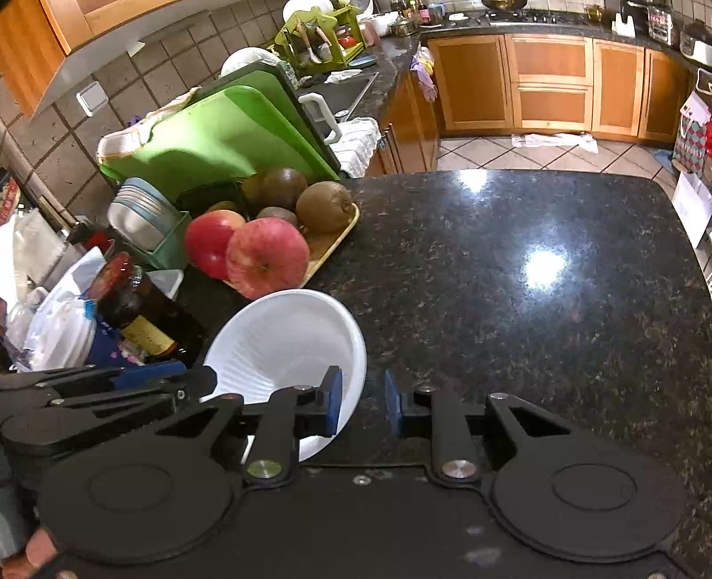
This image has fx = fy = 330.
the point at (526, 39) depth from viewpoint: 1.39 meters
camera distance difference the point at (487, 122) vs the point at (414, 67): 0.67 meters
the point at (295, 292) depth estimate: 0.24 meters
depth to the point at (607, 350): 0.20 meters
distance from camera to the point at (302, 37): 1.21 meters
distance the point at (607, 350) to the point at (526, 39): 2.15 meters
